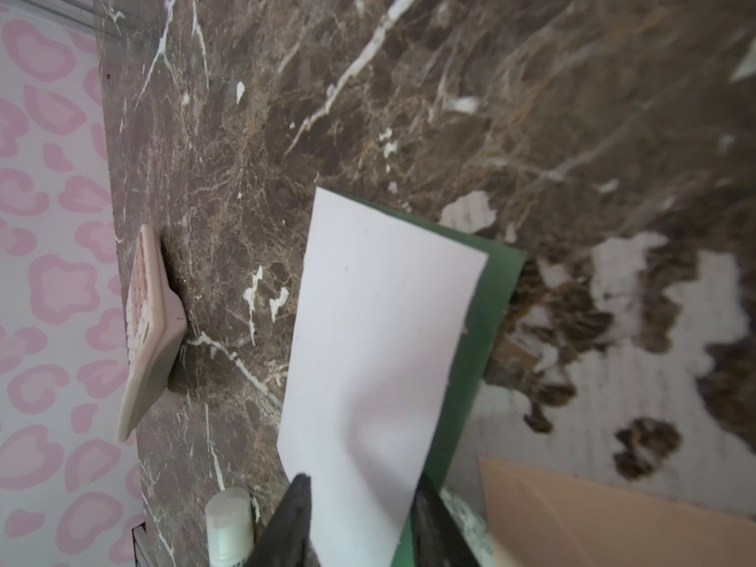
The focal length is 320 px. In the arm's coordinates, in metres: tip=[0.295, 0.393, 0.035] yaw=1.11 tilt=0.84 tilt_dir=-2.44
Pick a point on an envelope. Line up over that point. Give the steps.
Envelope: pixel (561, 520)
Where the gripper would land: (379, 448)
Error right in the image ≈ 0.048 m
Error up in the image ≈ -0.002 m
Image right, in the arm's axes = (cos(yaw), sin(yaw)) = (cos(1.11), sin(1.11)) = (0.445, 0.896)
Image up, in the arm's axes = (-sin(yaw), cos(yaw)) = (-0.896, 0.445)
Move = error right × image right + error up × image up = 0.048 × (0.445, 0.896) + (-0.002) × (-0.896, 0.445) = (0.023, 0.042) m
Target = tip + move = (0.295, 0.393) + (0.023, 0.042) = (0.318, 0.435) m
Distance to move = √(0.023² + 0.042²) = 0.048 m
Lined up before moving (within 0.02 m)? 0.048 ≥ 0.02, so no
